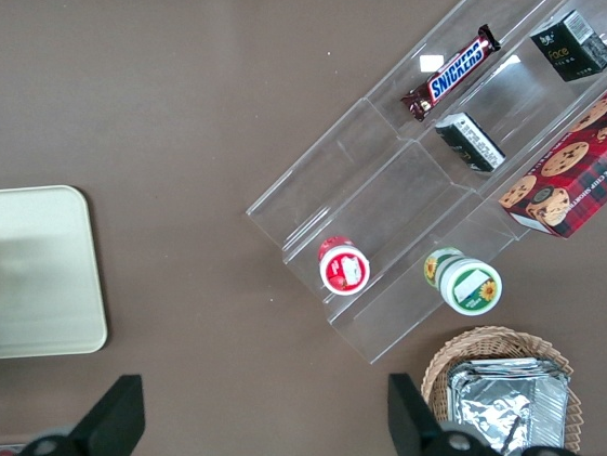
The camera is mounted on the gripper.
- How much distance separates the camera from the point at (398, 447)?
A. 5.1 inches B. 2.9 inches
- A. 5.1 inches
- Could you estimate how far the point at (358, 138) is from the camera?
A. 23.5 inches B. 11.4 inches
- A. 23.5 inches
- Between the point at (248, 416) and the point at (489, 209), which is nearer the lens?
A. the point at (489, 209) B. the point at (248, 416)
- A. the point at (489, 209)
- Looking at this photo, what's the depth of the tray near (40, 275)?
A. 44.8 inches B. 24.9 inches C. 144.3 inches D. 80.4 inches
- B. 24.9 inches
